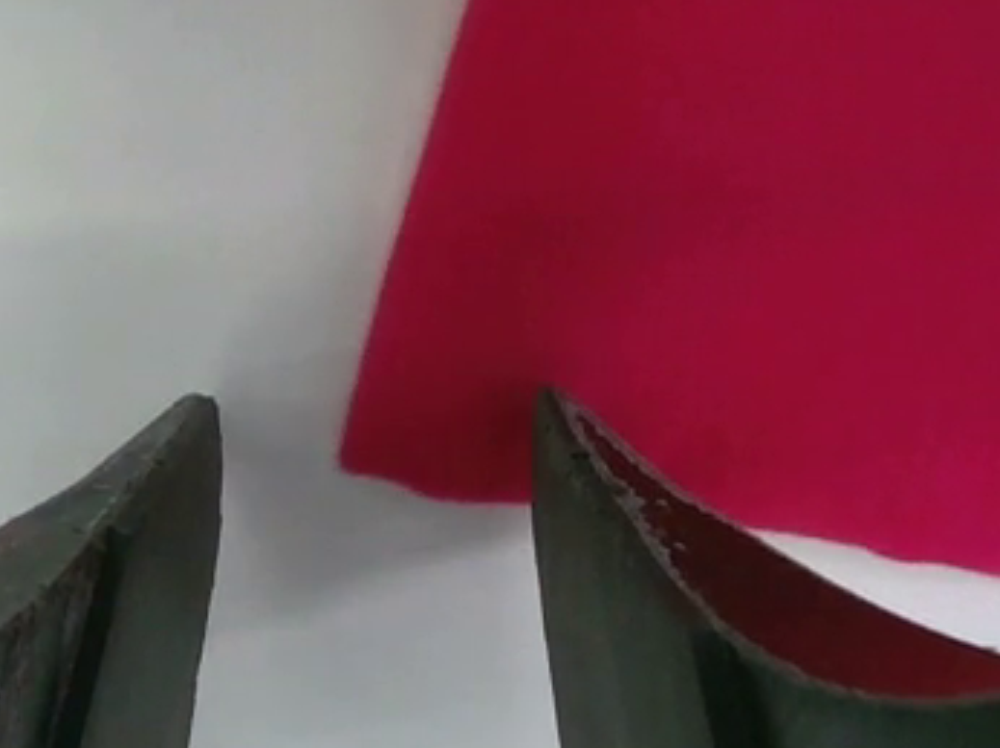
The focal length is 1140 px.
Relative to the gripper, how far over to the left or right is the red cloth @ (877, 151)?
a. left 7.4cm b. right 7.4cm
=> b
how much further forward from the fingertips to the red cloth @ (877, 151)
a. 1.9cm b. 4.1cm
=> b
